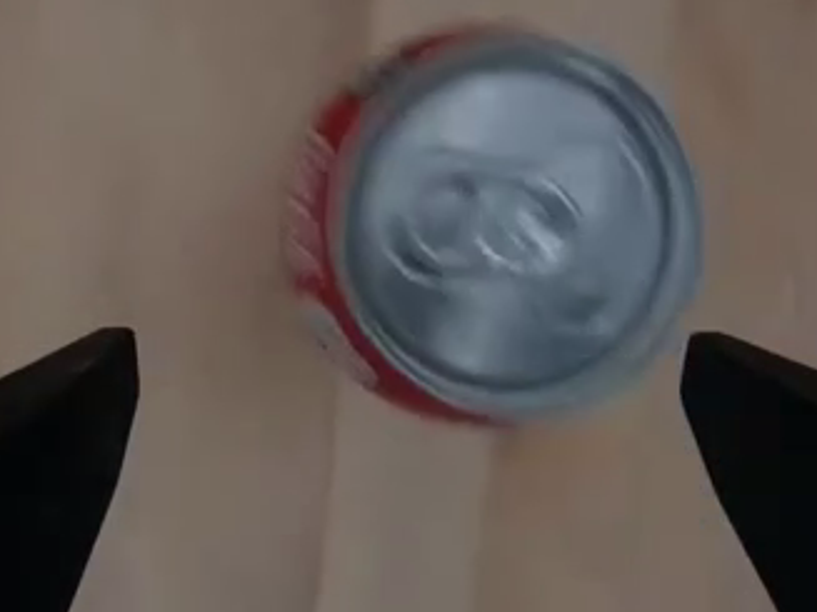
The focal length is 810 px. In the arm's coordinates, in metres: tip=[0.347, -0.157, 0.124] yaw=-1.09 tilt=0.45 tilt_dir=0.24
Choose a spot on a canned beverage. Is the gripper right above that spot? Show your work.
Canned beverage: at (493, 223)
Where the gripper would land: (409, 369)
Gap right in the picture: about 0.012 m
Gap up in the picture: about 0.022 m
Picture right, in the arm's axes = (cos(yaw), sin(yaw)) = (cos(-1.09), sin(-1.09)) = (0.462, -0.887)
Picture up, in the arm's axes = (-sin(yaw), cos(yaw)) = (0.887, 0.462)
Move = gap right * picture right + gap up * picture up = 0.012 * (0.462, -0.887) + 0.022 * (0.887, 0.462) = (0.025, 0.000) m
Goal = tip + move = (0.347, -0.157) + (0.025, 0.000) = (0.372, -0.157) m
Length of the move = sqrt(0.025^2 + 0.000^2) = 0.025 m
Lined up (within 0.02 m)? 0.025 >= 0.02, so no
